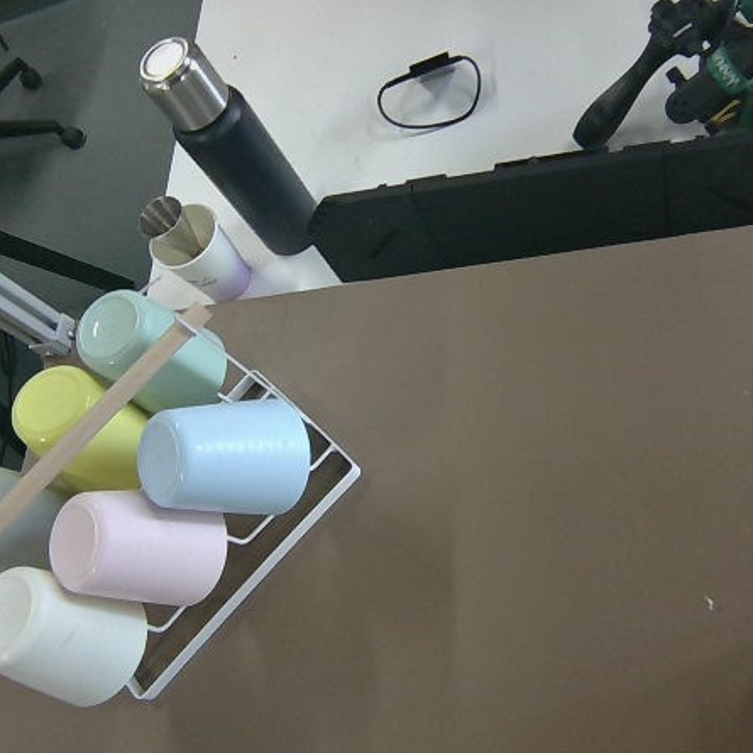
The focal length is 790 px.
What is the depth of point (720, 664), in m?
0.454
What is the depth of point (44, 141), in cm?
234.0
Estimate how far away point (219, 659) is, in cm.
56.2
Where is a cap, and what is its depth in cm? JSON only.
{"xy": [180, 78], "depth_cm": 62.5}
